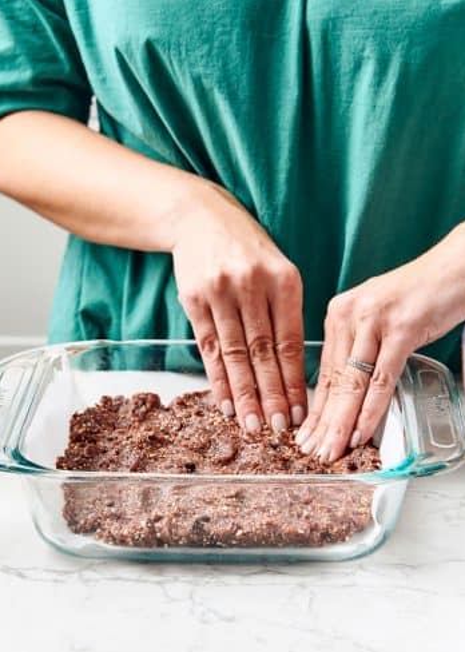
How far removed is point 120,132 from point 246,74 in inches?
7.4

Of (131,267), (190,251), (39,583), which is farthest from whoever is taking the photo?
(131,267)

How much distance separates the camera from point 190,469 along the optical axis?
903 millimetres

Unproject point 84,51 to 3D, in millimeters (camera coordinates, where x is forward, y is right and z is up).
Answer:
(1161, -144, 269)

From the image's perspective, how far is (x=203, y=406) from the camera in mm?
1017

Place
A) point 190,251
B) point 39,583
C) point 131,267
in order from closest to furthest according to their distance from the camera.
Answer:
point 39,583, point 190,251, point 131,267

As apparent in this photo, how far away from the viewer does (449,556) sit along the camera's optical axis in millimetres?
873

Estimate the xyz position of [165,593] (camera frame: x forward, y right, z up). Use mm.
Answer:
(819, -46, -184)

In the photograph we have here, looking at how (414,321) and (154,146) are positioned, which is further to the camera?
(154,146)

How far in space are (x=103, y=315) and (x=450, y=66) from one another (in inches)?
17.6

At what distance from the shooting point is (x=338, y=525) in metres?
0.85

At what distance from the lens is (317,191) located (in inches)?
45.8

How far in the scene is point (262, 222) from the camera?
1.17m

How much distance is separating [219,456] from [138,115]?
390 mm

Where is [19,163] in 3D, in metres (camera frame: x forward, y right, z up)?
(1.18, -0.21, 0.16)

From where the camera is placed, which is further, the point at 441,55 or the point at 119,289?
the point at 119,289

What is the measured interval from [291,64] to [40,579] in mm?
525

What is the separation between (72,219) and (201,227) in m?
0.19

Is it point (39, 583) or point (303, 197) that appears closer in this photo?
point (39, 583)

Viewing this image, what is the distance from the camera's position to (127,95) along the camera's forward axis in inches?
45.2

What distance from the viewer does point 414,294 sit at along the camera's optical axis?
951mm

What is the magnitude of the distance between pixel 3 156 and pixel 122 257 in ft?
0.53

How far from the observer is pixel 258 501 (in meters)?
0.83
